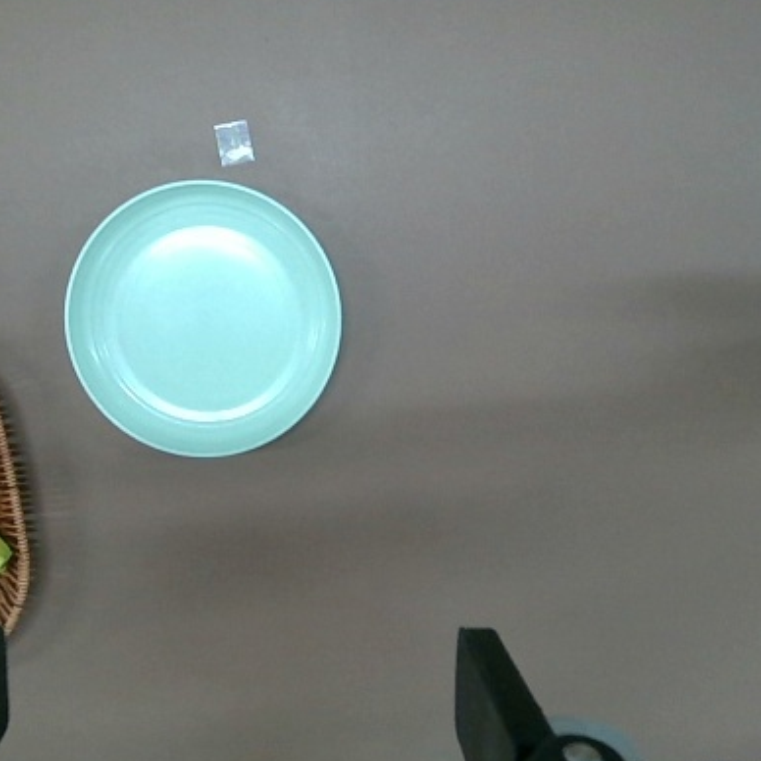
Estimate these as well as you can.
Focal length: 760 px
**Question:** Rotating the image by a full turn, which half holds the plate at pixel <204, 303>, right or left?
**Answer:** Left.

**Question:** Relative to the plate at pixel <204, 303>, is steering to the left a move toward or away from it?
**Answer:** Toward.

